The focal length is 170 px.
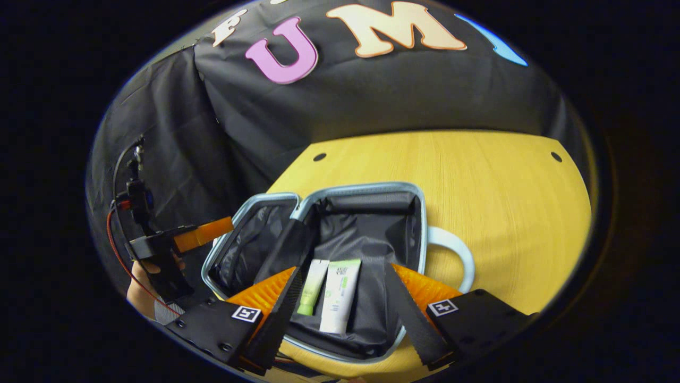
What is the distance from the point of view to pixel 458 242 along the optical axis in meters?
0.21

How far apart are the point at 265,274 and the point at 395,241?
8.82 inches

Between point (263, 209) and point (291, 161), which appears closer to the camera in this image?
point (263, 209)

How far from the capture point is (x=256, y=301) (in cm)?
7.4

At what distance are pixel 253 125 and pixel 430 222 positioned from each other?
81.2 centimetres

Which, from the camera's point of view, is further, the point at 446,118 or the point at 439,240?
the point at 446,118

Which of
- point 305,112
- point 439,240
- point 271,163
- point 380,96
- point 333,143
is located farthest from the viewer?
point 271,163

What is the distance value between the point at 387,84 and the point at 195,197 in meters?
1.00

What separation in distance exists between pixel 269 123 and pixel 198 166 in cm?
42.0

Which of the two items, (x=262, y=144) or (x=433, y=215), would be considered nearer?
(x=433, y=215)

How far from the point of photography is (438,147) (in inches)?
17.10

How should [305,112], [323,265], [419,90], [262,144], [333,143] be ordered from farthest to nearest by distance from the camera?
[262,144] → [333,143] → [305,112] → [419,90] → [323,265]

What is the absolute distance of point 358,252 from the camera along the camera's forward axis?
0.926 ft

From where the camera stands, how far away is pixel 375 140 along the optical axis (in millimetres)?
572

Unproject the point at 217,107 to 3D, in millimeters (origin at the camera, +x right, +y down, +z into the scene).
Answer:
(-629, -517, 591)

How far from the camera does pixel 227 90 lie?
51.7 centimetres

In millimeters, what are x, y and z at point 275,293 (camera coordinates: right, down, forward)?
(-41, 70, 86)

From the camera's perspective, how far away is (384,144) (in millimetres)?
538

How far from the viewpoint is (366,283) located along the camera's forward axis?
23.4cm

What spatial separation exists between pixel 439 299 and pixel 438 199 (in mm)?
299

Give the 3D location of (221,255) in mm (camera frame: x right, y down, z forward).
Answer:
(-337, 193, 374)

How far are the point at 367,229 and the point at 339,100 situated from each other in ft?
1.55

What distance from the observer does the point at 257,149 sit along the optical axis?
0.78 m
